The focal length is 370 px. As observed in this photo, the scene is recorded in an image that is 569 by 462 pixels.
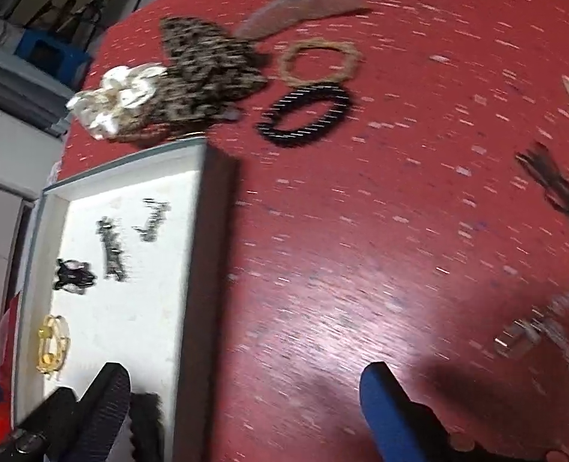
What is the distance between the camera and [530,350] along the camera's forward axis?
0.480 feet

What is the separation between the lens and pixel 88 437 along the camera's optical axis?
0.237 feet

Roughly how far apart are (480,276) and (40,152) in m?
1.693

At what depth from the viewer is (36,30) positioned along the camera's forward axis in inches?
50.96

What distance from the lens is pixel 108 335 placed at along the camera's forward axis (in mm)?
253

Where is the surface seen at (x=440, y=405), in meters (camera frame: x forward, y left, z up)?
(0.157, -0.080, -0.083)

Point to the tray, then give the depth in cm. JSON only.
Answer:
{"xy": [206, 284], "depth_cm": 20.9}

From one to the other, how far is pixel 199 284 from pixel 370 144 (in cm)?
13.0

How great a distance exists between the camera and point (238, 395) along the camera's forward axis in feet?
0.659

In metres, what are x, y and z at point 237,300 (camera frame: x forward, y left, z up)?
(0.219, 0.028, -0.042)

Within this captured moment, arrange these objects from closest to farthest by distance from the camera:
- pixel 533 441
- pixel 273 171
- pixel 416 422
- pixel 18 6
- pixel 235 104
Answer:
pixel 416 422
pixel 533 441
pixel 273 171
pixel 235 104
pixel 18 6

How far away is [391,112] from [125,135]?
0.723 ft

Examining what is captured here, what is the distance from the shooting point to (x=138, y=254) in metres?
0.260

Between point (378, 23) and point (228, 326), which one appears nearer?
point (228, 326)

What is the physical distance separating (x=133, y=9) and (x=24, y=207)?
45.72 inches

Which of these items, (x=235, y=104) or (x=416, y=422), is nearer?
(x=416, y=422)

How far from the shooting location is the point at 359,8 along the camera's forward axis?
0.247m

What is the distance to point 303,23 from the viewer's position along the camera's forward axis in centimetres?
27.0
